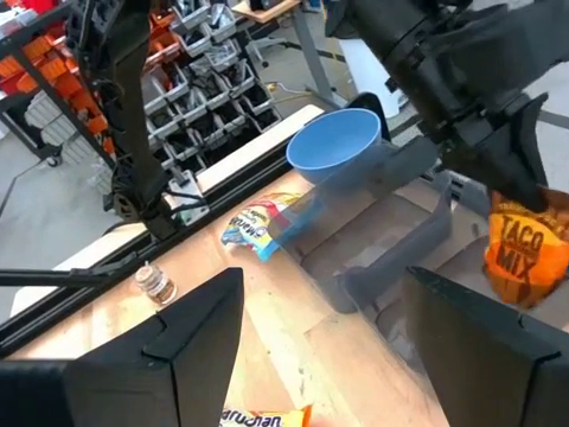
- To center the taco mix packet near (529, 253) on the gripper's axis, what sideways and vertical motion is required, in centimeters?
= right by 18.1, down by 7.7
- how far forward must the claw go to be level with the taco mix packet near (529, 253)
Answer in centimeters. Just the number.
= 17.4
